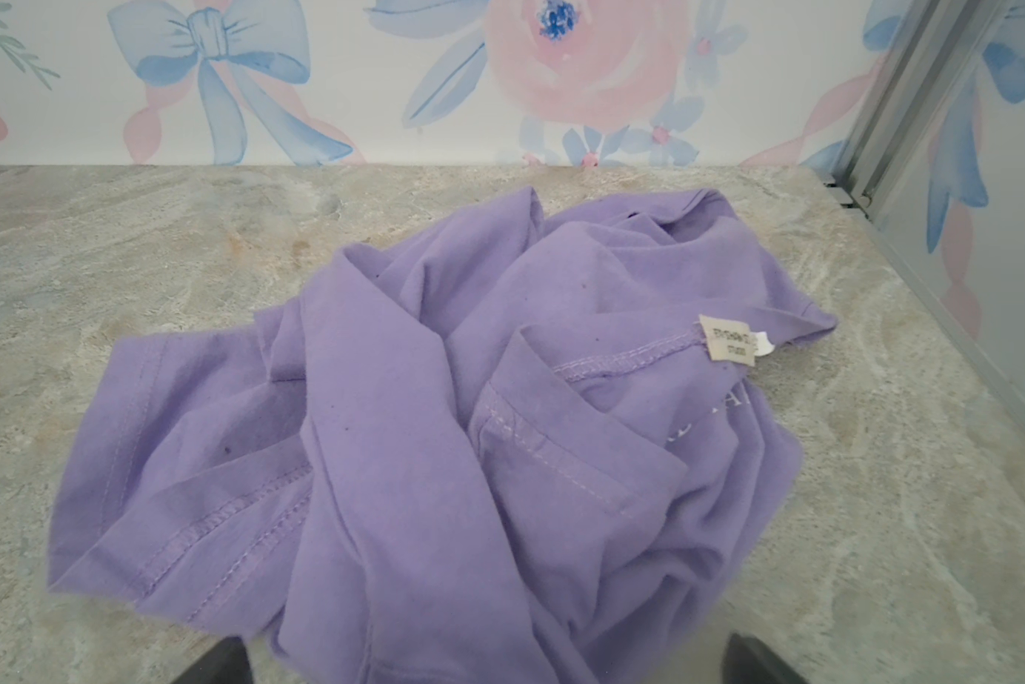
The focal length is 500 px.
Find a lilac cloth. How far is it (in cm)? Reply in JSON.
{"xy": [460, 475], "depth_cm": 14.2}
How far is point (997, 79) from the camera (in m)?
0.313
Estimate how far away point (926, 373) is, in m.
0.246
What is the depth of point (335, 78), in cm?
38.0
